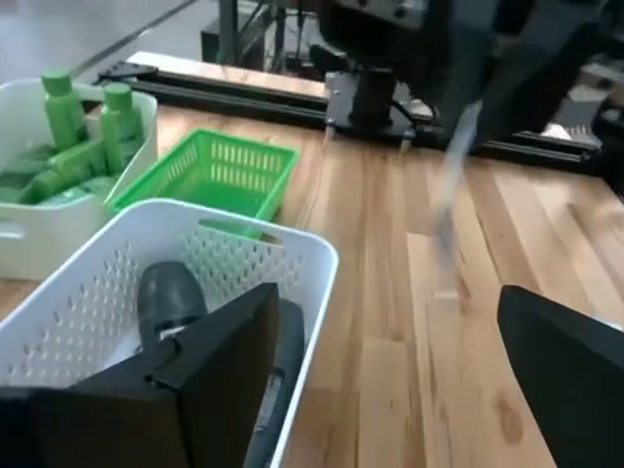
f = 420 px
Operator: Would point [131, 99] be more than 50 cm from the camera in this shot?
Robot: nope
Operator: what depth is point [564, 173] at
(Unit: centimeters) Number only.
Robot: 59.4
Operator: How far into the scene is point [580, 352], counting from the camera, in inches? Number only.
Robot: 2.8
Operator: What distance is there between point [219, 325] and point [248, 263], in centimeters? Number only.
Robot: 23.1
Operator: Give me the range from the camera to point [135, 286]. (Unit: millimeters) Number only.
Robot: 311
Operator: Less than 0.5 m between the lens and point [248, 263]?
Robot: yep
